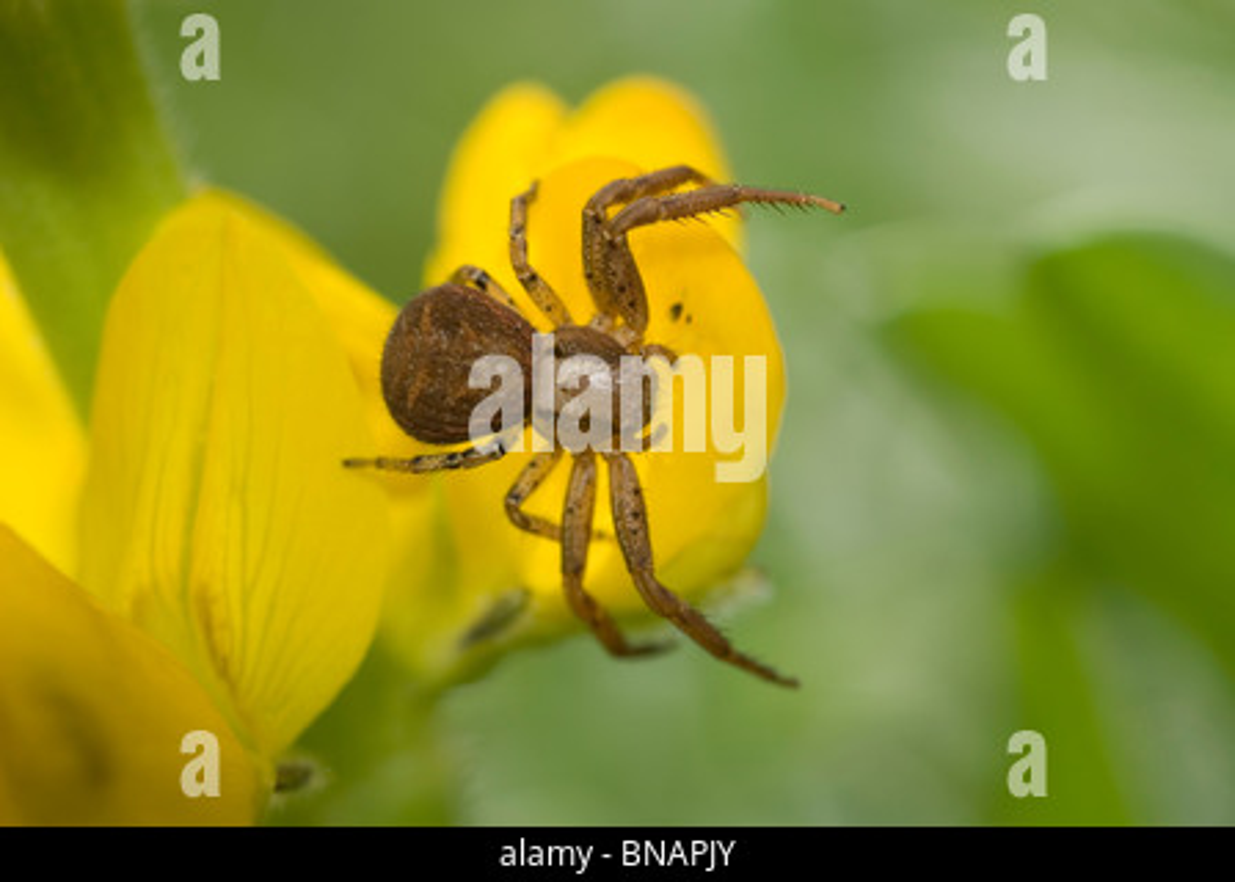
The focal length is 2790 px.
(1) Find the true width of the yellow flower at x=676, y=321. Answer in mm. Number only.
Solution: 10
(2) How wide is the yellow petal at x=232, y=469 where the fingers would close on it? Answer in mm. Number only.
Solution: 7
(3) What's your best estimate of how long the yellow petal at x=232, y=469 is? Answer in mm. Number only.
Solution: 14
